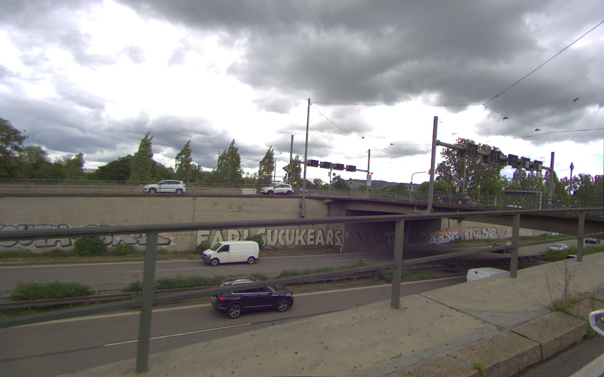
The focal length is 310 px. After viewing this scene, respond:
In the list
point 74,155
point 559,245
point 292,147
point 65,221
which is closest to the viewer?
point 65,221

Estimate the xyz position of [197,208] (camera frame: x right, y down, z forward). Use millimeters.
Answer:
(-11297, 1821, 32599)

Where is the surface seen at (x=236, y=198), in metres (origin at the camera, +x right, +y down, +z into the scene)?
(-7.64, 0.82, 34.76)

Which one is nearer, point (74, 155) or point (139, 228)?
point (139, 228)

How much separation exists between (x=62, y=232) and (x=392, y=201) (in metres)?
31.9

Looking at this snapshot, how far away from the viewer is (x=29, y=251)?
25.4 m

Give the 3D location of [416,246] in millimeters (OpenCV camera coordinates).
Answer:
(16632, 7953, 45820)

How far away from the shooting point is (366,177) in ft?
222

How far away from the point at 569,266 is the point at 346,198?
36.2 m

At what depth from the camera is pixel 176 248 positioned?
31423mm

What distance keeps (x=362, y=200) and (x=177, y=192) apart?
21.5m

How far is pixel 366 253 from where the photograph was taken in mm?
37465

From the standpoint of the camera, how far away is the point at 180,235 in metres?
31.8

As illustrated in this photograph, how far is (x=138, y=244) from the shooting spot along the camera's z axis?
97.8ft

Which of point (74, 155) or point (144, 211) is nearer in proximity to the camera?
point (144, 211)

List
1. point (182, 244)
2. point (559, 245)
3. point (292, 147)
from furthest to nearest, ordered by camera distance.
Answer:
1. point (292, 147)
2. point (559, 245)
3. point (182, 244)

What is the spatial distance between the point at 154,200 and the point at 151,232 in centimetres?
301

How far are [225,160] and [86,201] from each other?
19679 millimetres

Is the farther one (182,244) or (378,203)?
(378,203)

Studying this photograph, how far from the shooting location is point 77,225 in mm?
27425

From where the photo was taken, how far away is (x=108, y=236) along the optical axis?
28.6 meters

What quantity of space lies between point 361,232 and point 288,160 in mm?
16860

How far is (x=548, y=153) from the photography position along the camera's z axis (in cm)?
4186
